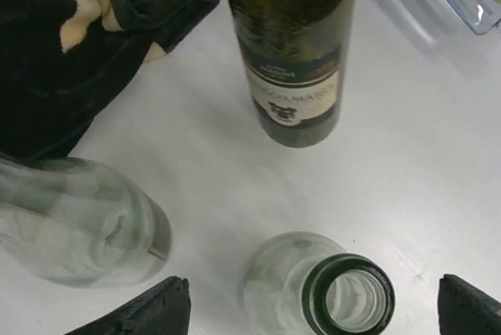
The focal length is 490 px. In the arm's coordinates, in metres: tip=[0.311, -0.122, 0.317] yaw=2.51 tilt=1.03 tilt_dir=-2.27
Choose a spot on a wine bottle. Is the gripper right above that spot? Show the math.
Wine bottle: pixel (291, 10)
Going straight down, the gripper lands at: (307, 283)
Error right in the image: about 0.000 m
Error up in the image: about 0.136 m
Image right, in the arm's axes = (cos(yaw), sin(yaw)) = (cos(2.51), sin(2.51)) = (-0.807, 0.590)
Image up, in the arm's axes = (-sin(yaw), cos(yaw)) = (-0.590, -0.807)
Move = error right * image right + error up * image up = 0.000 * (-0.807, 0.590) + 0.136 * (-0.590, -0.807) = (-0.080, -0.110) m
Target = tip + move = (0.311, -0.122) + (-0.080, -0.110) = (0.231, -0.232) m
Distance to move = sqrt((-0.080)^2 + (-0.110)^2) = 0.136 m
Lined up (within 0.02 m)? 0.136 >= 0.02, so no
